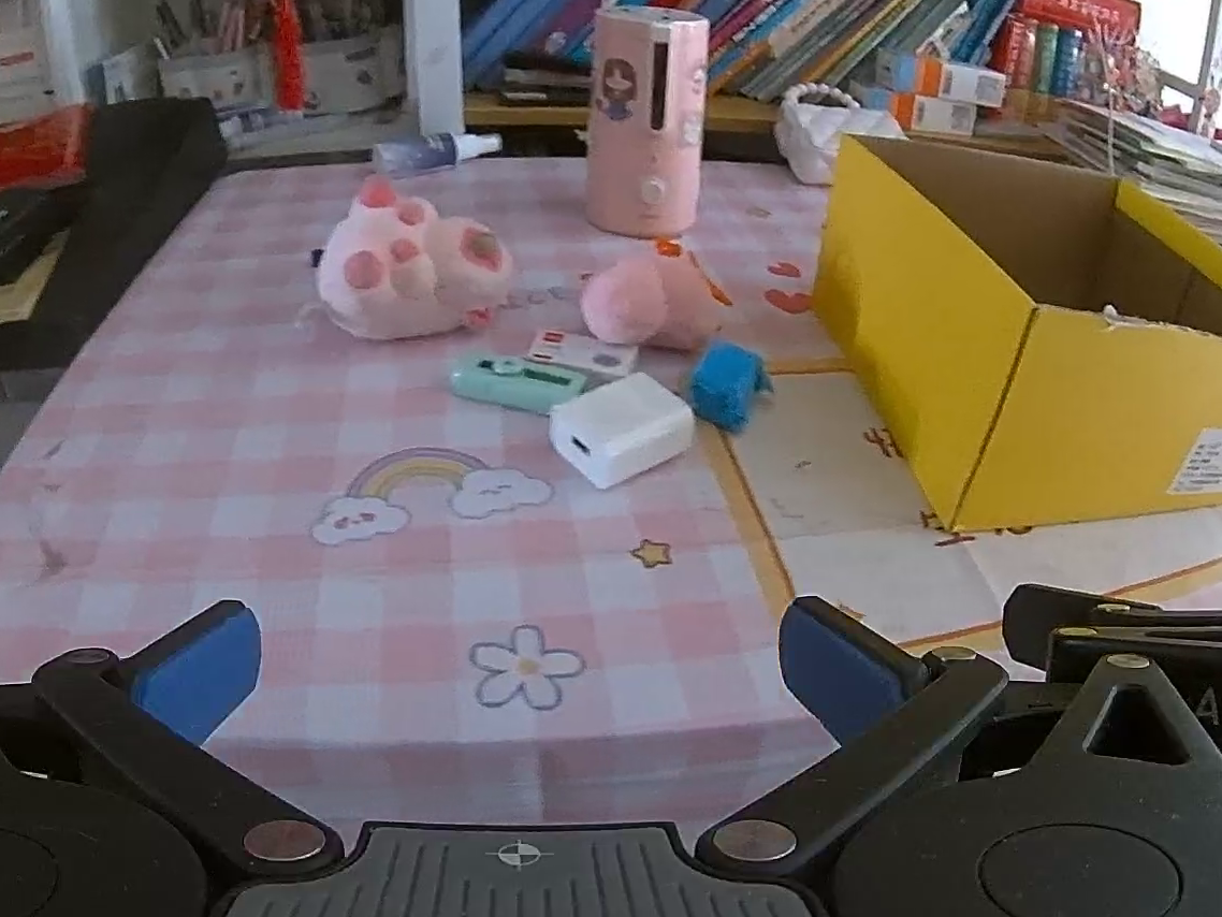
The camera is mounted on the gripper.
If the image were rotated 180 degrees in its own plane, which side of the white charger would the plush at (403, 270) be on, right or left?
right
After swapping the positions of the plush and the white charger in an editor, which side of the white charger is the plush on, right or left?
right
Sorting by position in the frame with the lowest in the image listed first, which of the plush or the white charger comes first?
the white charger
